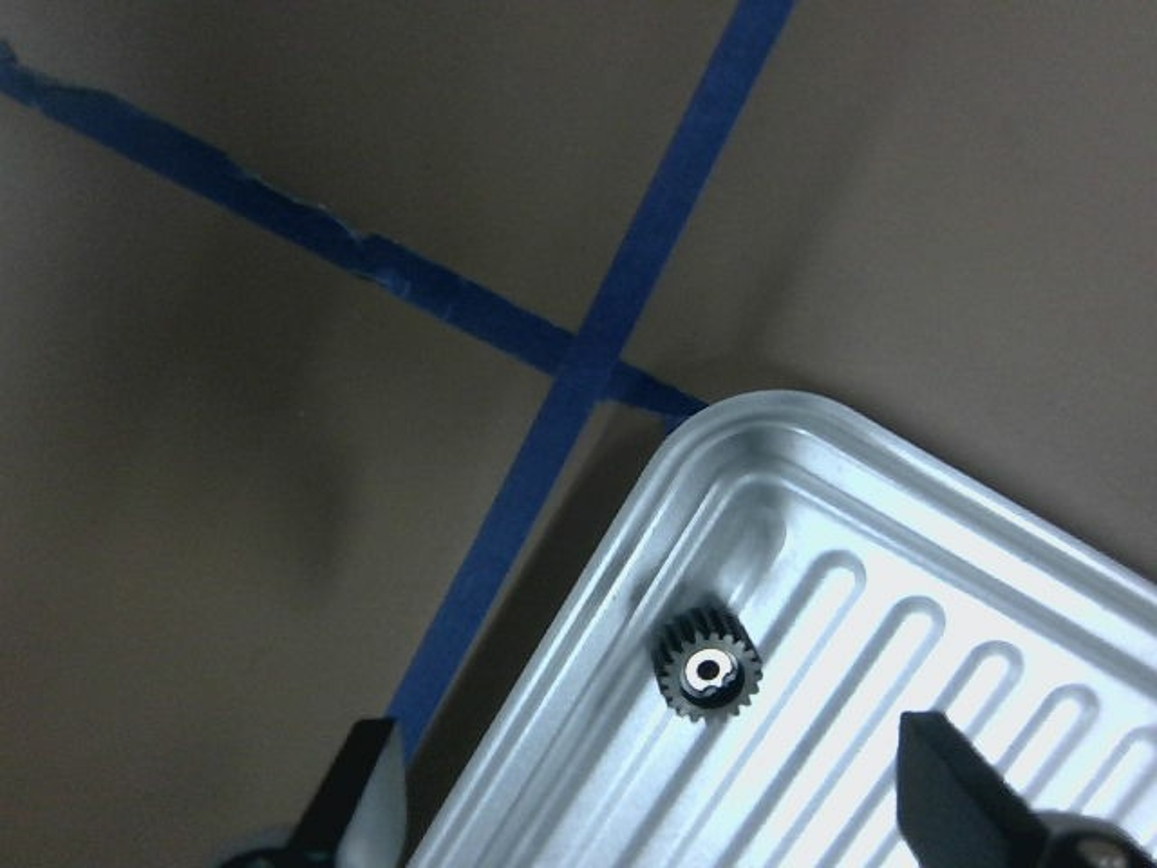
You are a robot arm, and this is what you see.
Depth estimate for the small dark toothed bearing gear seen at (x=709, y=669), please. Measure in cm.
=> Approximately 17.4 cm.
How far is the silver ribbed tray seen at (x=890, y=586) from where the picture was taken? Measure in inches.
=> Approximately 7.0 in.
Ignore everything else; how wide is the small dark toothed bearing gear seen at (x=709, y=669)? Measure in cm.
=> Approximately 2.1 cm.
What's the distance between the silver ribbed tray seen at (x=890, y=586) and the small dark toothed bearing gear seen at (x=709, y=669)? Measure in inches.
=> Approximately 1.7 in.
